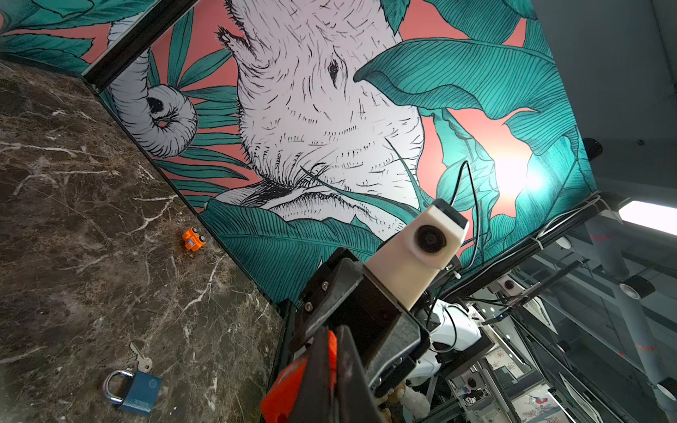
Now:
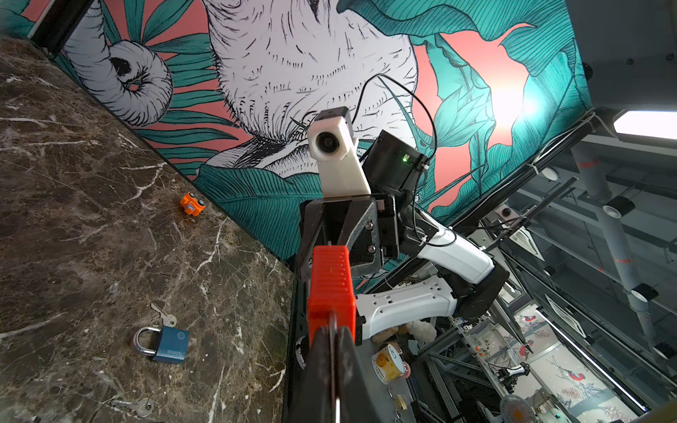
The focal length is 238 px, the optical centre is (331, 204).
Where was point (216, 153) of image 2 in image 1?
[226, 190]
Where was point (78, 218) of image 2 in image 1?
[82, 247]
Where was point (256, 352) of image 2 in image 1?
[228, 410]
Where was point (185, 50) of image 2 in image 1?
[214, 98]
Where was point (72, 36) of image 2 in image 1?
[119, 76]
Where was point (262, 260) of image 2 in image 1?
[253, 302]
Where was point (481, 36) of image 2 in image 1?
[486, 114]
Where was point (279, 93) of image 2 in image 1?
[292, 143]
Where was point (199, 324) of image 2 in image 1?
[174, 371]
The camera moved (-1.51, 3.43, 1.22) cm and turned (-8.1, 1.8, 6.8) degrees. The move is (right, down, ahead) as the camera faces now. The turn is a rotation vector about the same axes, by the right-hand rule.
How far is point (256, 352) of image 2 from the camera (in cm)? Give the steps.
Same point in image 1: (228, 410)
Lens distortion: small, but non-square pixels can throw off triangulation
Estimated depth: about 40.9 cm
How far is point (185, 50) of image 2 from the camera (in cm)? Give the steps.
Same point in image 1: (214, 98)
Lens distortion: small, but non-square pixels can throw off triangulation
Estimated depth: about 54.5 cm
